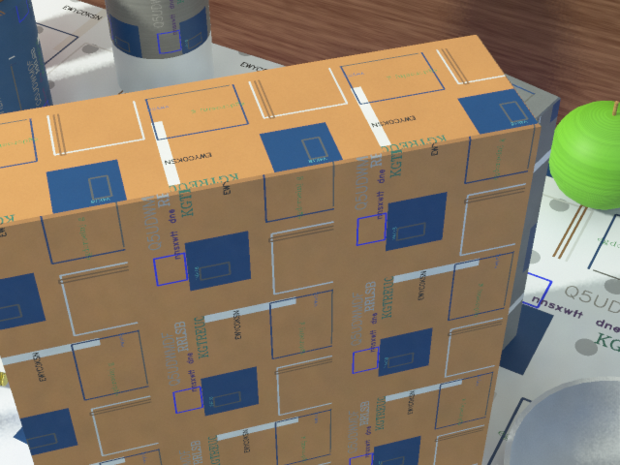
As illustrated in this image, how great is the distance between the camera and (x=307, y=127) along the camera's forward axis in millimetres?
348

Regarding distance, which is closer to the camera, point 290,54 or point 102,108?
point 102,108

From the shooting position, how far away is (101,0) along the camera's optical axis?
125.0cm

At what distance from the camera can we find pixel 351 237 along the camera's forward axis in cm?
36.0

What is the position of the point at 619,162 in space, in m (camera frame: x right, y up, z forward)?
(0.196, 0.045, 0.695)

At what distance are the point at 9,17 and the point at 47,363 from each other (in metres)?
0.411

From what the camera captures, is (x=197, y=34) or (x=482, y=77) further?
(x=197, y=34)

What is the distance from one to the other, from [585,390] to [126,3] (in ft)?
1.362

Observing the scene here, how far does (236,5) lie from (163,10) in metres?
0.385

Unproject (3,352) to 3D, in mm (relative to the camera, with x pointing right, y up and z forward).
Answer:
(-98, -38, 351)

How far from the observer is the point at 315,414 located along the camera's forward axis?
1.377 ft

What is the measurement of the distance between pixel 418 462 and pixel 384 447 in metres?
0.024

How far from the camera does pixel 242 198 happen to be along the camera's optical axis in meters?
0.335

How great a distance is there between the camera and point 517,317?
25.45 inches

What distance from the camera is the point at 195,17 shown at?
2.614 ft

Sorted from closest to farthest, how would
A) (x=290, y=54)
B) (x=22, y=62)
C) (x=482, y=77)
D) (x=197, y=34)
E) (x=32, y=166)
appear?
(x=32, y=166), (x=482, y=77), (x=22, y=62), (x=197, y=34), (x=290, y=54)

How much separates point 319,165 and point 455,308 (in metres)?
0.095

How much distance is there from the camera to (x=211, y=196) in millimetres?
331

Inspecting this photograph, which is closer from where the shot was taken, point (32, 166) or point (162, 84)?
point (32, 166)

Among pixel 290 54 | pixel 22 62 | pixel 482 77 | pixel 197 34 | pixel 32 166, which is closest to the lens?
pixel 32 166

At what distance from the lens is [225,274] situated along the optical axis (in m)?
0.355

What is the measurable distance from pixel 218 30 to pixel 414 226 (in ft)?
2.830

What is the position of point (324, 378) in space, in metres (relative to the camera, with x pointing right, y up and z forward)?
(0.005, -0.054, 0.406)
